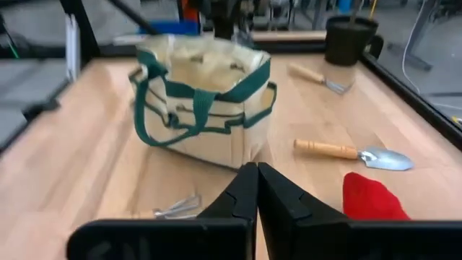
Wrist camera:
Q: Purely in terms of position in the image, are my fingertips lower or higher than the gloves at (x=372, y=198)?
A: In the image, the fingertips appear higher than the gloves at (x=372, y=198).
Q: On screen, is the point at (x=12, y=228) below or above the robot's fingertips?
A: The point at (x=12, y=228) appears below the robot's fingertips in the 2D image.
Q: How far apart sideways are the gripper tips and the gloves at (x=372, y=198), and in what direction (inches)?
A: Measured sideways from the fingers, the position of the gloves at (x=372, y=198) is 5.4 inches to the right.
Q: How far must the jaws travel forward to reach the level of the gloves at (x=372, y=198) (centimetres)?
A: Measured along the approach axis, the fingertips are short of the gloves at (x=372, y=198) by 10.9 centimetres.
